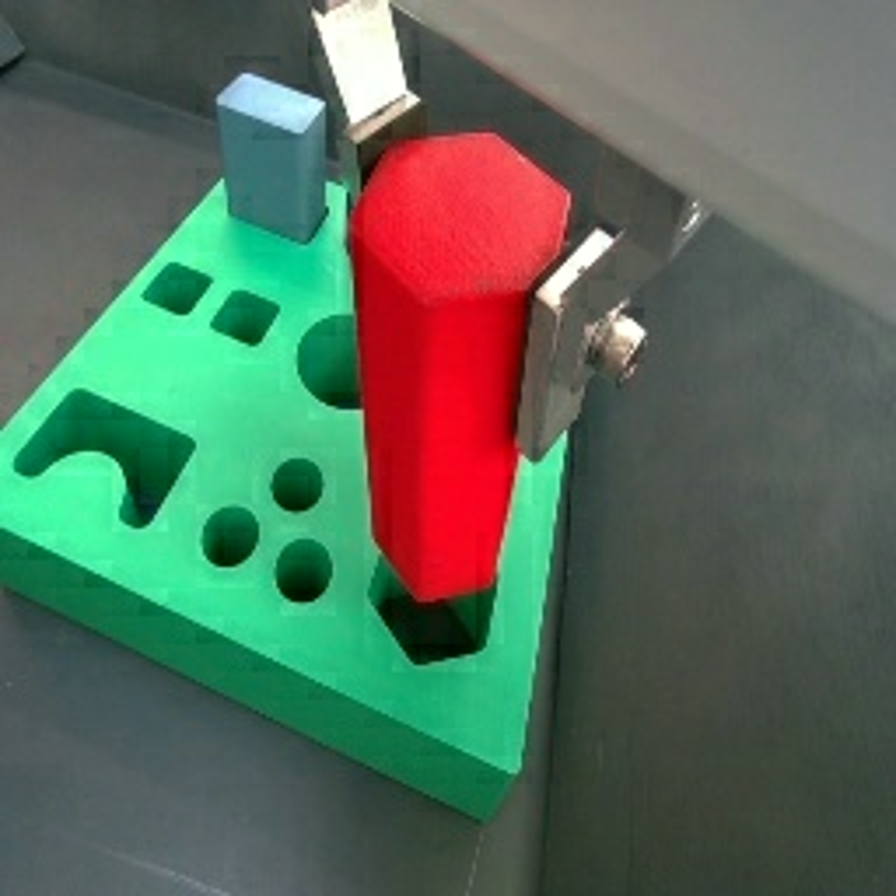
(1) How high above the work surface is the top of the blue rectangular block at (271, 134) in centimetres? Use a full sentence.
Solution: Measured up from the work surface, the highest point of the blue rectangular block at (271, 134) is at 9.9 cm.
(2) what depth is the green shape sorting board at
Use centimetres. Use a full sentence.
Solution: From where the picture was taken, the green shape sorting board is about 22.4 cm away.
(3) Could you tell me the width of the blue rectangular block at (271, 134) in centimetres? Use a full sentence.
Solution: The estimated width of the blue rectangular block at (271, 134) is 5.3 cm.
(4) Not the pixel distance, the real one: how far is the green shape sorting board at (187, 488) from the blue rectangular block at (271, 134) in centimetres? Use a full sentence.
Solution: The blue rectangular block at (271, 134) lies at a distance from the green shape sorting board at (187, 488) of about 14.8 cm.
